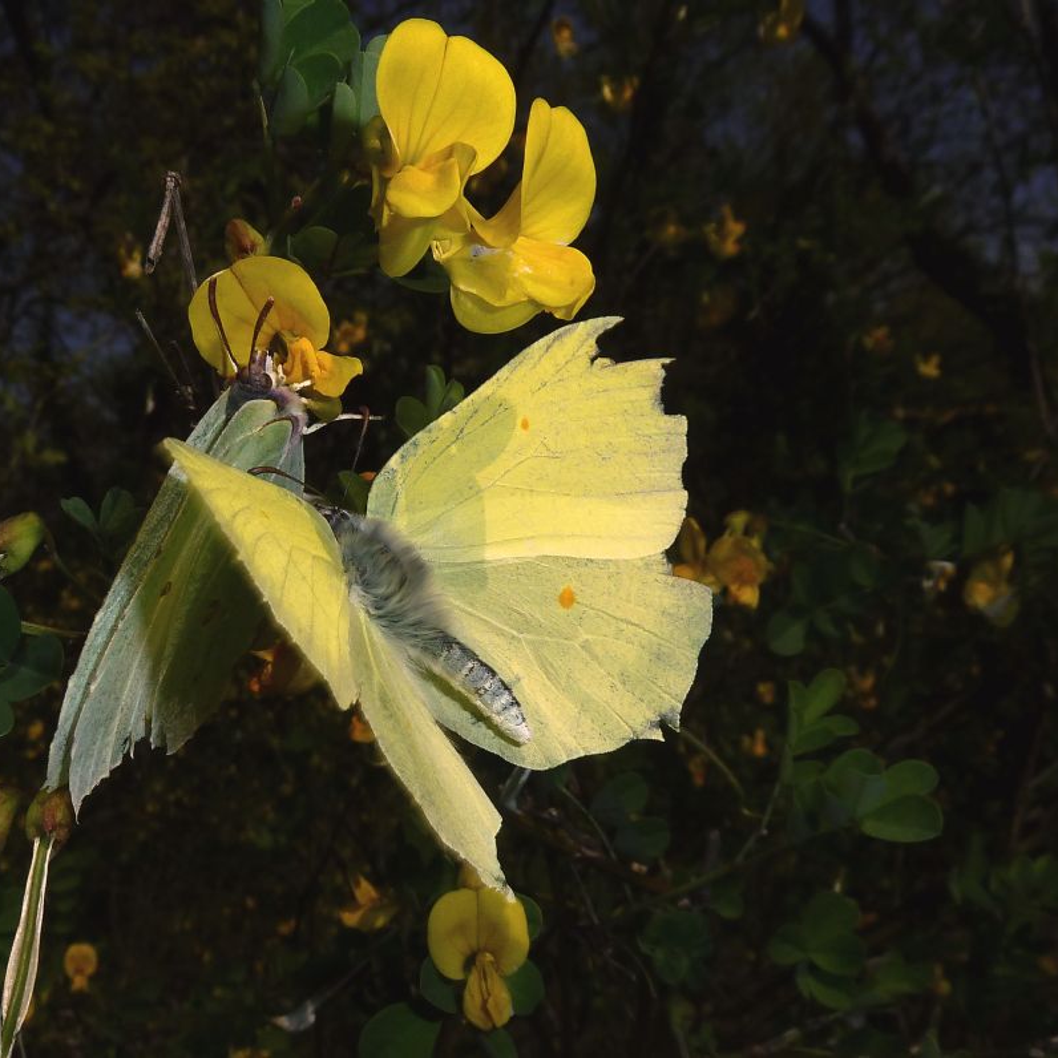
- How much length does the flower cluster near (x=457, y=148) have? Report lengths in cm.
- It measures roughly 3.0 centimetres.
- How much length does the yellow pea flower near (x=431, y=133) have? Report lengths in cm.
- It measures roughly 2.0 centimetres.
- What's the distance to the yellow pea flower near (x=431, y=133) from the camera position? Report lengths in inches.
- 4.2 inches or so.
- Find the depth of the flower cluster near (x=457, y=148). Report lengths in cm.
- Somewhere near 10.5 centimetres.
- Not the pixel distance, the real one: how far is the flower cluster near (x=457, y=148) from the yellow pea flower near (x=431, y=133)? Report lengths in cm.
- Best guess: 0.4 centimetres.
